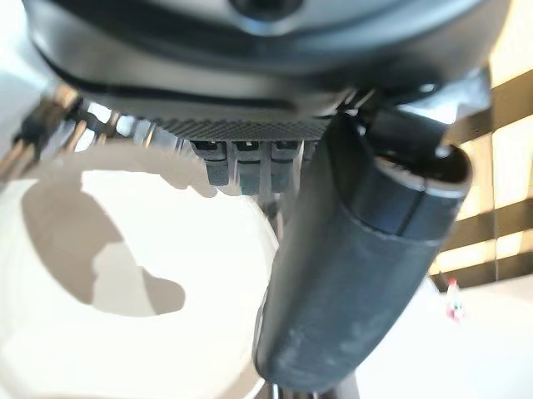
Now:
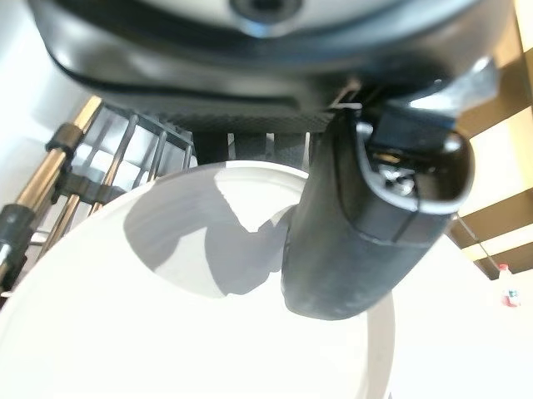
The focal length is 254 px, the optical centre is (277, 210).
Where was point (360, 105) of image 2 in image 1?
on the gripper
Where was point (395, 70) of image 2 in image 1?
on the gripper
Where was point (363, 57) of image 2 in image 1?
on the gripper
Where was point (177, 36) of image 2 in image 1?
on the gripper
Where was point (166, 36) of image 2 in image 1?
on the gripper
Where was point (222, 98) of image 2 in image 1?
on the gripper
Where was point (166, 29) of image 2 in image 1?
on the gripper
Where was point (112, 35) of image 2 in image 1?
on the gripper
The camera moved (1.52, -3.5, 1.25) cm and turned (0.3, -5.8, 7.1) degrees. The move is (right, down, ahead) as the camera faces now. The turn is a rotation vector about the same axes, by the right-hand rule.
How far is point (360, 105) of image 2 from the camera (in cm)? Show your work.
Match in image 1: it moves with the camera, so can't triangulate
Estimated depth ≈ 5.4 cm
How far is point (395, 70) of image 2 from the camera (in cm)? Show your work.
Match in image 1: it moves with the camera, so can't triangulate
Estimated depth ≈ 4.5 cm
